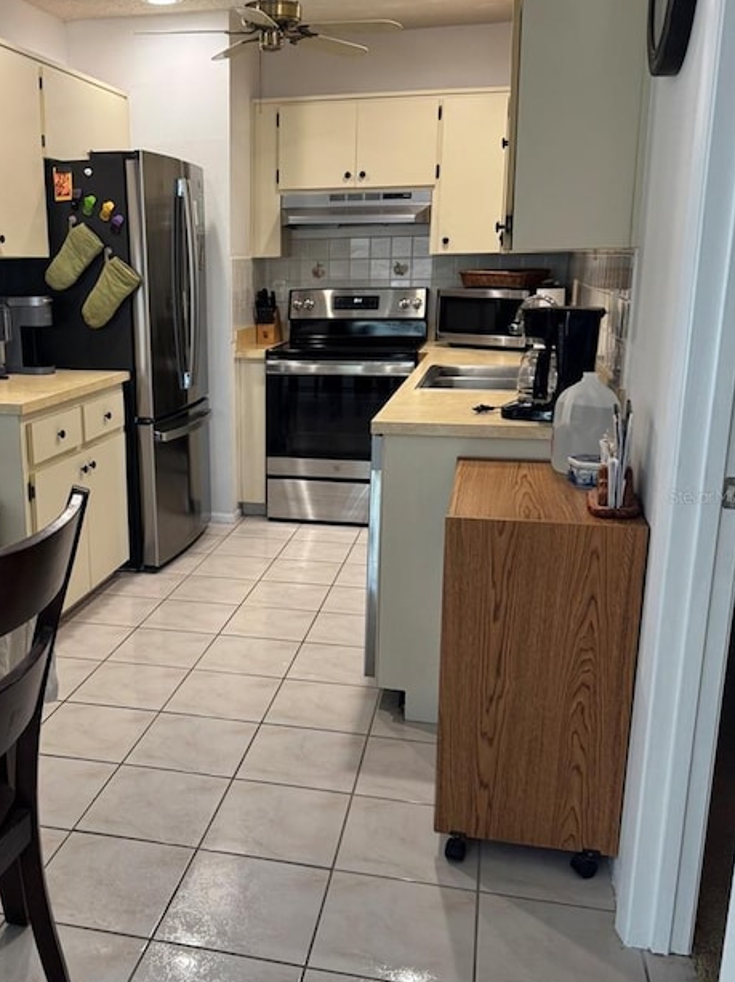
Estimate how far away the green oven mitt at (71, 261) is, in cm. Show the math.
Endpoints: (93, 231), (47, 286)
Actual size ≈ 29.5 cm
Size in the image = √((93 - 47)² + (286 - 231)²) = 72 px
Focal length ≈ 950 px
Distance from the camera = focal length × actual size / size in the image = 950 × 29.5 / 72 = 389.2 cm
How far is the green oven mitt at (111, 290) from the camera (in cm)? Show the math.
Endpoints: (124, 261), (94, 330)
Actual size ≈ 30.7 cm
Size in the image = √((124 - 94)² + (330 - 261)²) = 75 px
Distance from the camera = focal length × actual size / size in the image = 950 × 30.7 / 75 = 388.9 cm
